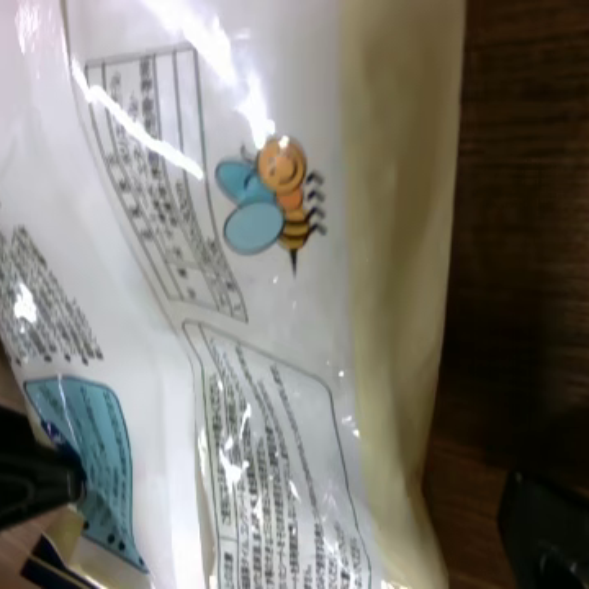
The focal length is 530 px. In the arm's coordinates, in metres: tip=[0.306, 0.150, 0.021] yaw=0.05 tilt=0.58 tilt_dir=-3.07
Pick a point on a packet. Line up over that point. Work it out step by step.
Packet: pixel (193, 146)
Spot straight below the gripper: (262, 467)
Gap right in the picture ≈ -0.009 m
Gap up in the picture ≈ 0.059 m
Picture right, in the arm's axes = (cos(yaw), sin(yaw)) = (cos(0.05), sin(0.05)) = (0.999, 0.050)
Picture up, in the arm's axes = (-sin(yaw), cos(yaw)) = (-0.050, 0.999)
Move = gap right × picture right + gap up × picture up = -0.009 × (0.999, 0.050) + 0.059 × (-0.050, 0.999) = (-0.012, 0.058) m
Target = tip + move = (0.306, 0.150) + (-0.012, 0.058) = (0.294, 0.208) m
Distance to move = √((-0.012)² + 0.058²) = 0.059 m
Lined up before moving (within 0.02 m)? 0.059 ≥ 0.02, so no
